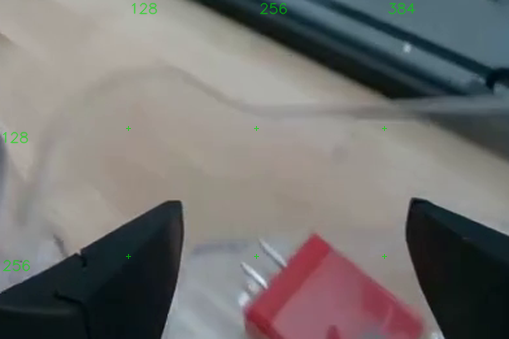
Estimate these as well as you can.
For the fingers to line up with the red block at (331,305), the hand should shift 0.020 m right.
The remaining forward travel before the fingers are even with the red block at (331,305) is 0.032 m.
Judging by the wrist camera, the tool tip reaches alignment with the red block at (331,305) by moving down.
